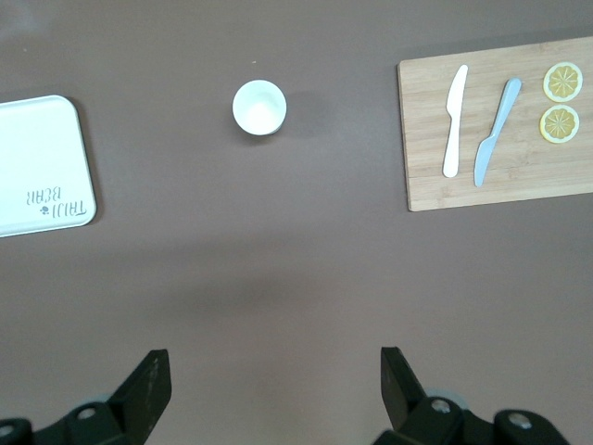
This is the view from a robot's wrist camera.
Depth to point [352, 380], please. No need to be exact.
Roughly 64 cm
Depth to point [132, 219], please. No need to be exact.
Roughly 62 cm
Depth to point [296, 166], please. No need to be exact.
Roughly 60 cm
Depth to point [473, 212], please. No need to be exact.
Roughly 60 cm
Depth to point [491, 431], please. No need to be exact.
Roughly 10 cm
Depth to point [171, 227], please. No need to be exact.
Roughly 62 cm
